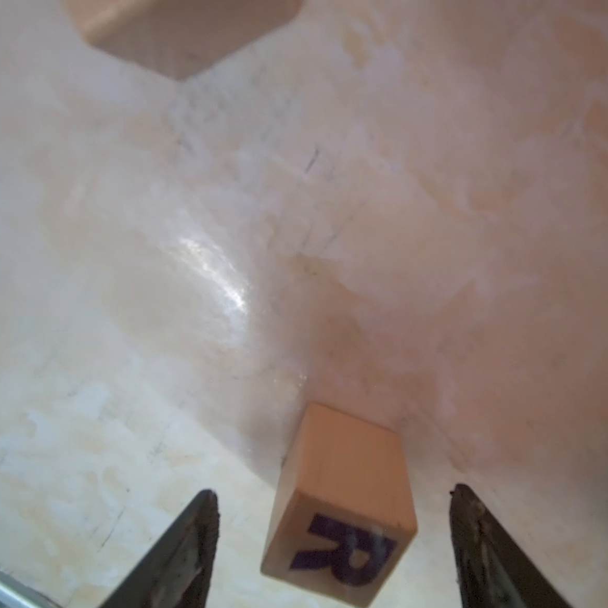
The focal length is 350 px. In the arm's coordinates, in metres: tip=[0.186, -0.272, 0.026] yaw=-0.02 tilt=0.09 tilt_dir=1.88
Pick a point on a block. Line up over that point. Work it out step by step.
Block: pixel (343, 527)
Going straight down, the gripper lands at: (327, 502)
Gap right in the image ≈ 0.004 m
Gap up in the image ≈ 0.010 m (measured parallel to the ground, though from here the point appears below the landing spot)
Image right, in the arm's axes = (cos(yaw), sin(yaw)) = (cos(-0.02), sin(-0.02)) = (1.000, -0.020)
Image up, in the arm's axes = (-sin(yaw), cos(yaw)) = (0.020, 1.000)
Move = gap right × image right + gap up × image up = 0.004 × (1.000, -0.020) + 0.010 × (0.020, 1.000) = (0.004, 0.010) m
Target = tip + move = (0.186, -0.272) + (0.004, 0.010) = (0.190, -0.262) m
Length of the move = √(0.004² + 0.010²) = 0.011 m
Already lined up (within 0.02 m)? 0.011 < 0.02, so yes
